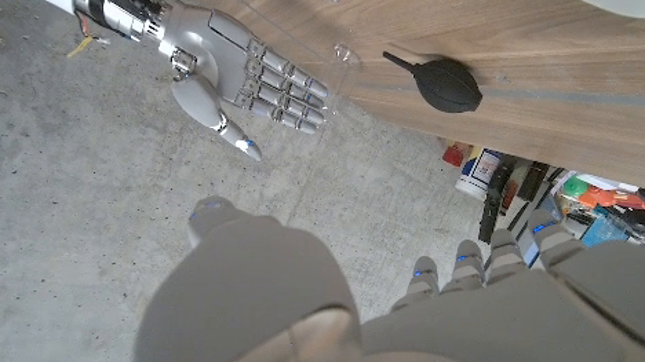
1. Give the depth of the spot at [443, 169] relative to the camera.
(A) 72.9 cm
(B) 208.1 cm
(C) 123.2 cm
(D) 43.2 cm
C
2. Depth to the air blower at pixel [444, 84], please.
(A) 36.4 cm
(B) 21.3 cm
A
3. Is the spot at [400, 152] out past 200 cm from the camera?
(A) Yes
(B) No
B
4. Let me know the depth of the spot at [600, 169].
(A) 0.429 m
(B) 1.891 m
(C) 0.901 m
A
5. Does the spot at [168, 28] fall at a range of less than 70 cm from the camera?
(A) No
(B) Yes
B
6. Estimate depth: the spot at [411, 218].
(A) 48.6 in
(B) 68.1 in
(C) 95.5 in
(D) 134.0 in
A
